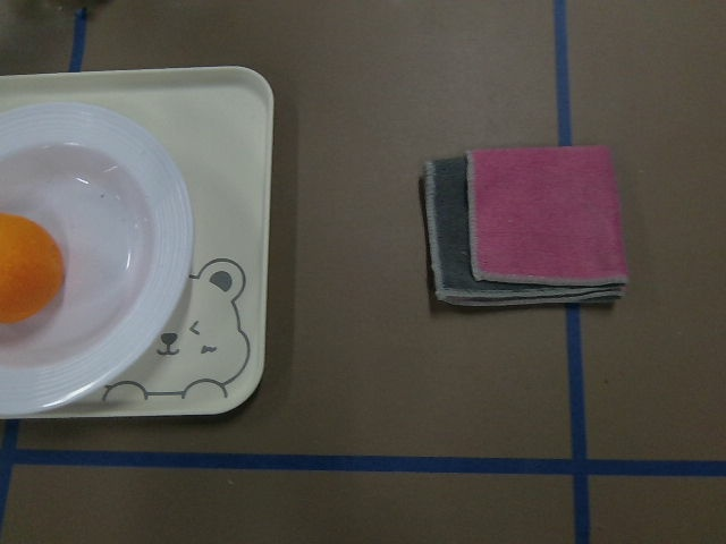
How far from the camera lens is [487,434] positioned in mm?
355

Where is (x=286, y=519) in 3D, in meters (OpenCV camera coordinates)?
(-0.051, 0.165, 0.346)

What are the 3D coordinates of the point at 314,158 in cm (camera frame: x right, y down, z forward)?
(-3.8, -8.7, 40.8)

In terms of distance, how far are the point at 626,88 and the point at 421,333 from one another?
25.5cm

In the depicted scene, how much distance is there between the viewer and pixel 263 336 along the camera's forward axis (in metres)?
0.372

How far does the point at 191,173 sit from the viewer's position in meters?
0.407

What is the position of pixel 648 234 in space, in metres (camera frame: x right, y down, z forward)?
(0.210, -0.027, 0.385)

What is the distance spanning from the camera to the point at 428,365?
0.367m

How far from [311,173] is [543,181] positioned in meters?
0.175

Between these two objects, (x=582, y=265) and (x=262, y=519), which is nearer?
(x=262, y=519)

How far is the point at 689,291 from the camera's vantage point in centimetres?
37.4

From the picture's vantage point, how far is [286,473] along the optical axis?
353 mm

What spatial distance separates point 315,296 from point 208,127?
0.537 feet

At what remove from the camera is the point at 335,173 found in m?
0.404

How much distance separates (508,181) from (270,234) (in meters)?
0.181

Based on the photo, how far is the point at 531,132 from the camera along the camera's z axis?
406 millimetres

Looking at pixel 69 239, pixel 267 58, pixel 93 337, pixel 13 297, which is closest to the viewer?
pixel 13 297

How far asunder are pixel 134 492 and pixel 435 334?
23.1 centimetres

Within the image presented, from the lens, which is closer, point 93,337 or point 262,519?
point 262,519

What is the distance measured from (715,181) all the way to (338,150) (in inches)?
11.27

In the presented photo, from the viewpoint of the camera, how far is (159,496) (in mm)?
352

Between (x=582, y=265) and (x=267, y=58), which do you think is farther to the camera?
(x=267, y=58)

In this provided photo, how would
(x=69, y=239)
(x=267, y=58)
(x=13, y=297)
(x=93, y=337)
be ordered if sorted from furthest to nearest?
(x=267, y=58)
(x=69, y=239)
(x=93, y=337)
(x=13, y=297)
